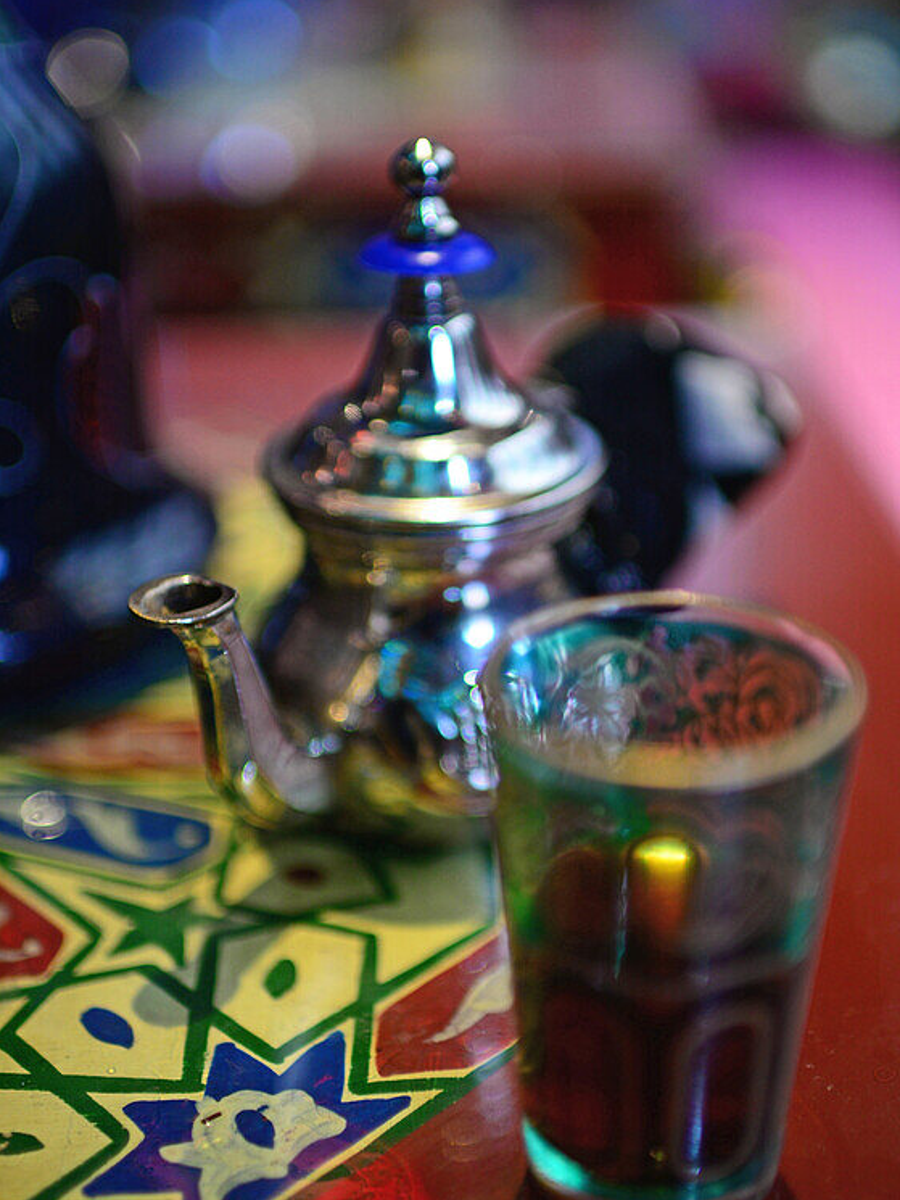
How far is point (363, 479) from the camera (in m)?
0.444
